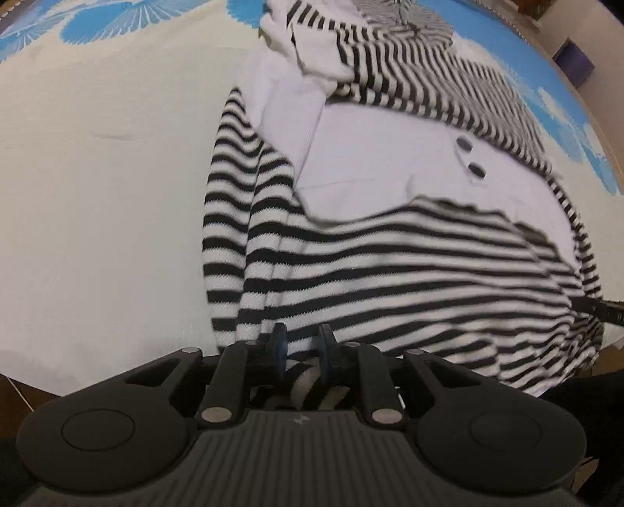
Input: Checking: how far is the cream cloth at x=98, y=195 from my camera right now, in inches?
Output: 6.8 in
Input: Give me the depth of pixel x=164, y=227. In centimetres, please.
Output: 17.7 cm
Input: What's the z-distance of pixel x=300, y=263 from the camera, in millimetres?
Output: 171 mm
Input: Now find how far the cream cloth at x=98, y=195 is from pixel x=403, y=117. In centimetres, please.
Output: 28.1 cm
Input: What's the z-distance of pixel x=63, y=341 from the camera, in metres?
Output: 0.136 m
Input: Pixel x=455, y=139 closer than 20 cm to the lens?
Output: No
